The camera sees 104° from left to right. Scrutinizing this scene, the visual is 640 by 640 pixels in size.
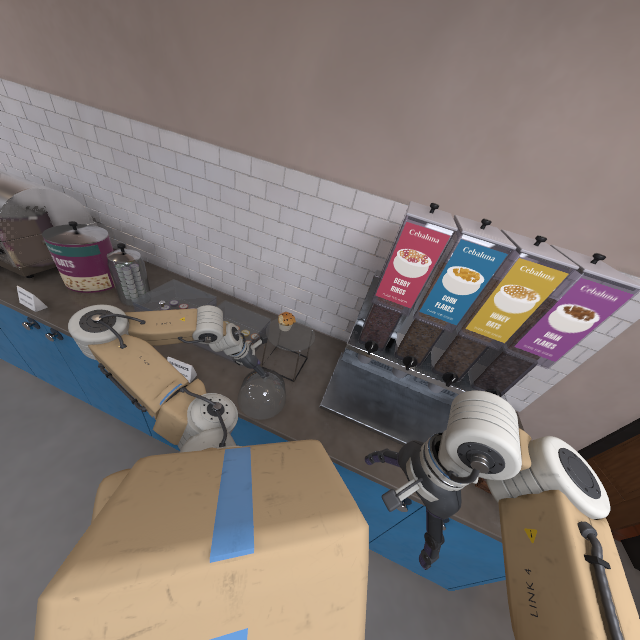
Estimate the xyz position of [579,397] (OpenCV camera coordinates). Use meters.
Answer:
(1.156, 0.345, 1.111)

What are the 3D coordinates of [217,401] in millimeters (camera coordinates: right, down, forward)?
(-198, 157, 482)

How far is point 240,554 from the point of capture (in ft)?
0.471

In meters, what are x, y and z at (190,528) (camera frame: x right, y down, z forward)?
(-0.081, 0.130, 0.156)

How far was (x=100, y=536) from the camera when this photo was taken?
0.484ft

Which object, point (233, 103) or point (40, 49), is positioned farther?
point (40, 49)

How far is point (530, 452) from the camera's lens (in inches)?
9.83

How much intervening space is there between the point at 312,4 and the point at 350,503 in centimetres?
120.7

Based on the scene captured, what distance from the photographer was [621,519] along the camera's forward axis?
1673 millimetres

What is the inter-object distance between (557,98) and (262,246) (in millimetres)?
1104

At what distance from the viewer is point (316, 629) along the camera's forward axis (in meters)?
0.156

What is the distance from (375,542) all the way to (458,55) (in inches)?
74.28

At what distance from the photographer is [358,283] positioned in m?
1.158

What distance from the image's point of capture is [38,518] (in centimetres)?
118.1

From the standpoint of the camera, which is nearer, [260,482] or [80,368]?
[260,482]

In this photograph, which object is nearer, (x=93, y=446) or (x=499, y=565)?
(x=499, y=565)

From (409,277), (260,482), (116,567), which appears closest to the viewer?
(116,567)

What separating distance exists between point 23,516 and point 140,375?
151.6 cm

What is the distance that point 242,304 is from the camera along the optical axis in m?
1.429

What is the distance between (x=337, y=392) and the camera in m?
1.065

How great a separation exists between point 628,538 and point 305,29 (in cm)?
325.5

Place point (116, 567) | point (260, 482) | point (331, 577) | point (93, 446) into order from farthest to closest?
point (93, 446) > point (260, 482) > point (331, 577) > point (116, 567)

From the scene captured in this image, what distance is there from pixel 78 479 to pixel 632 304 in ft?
8.424
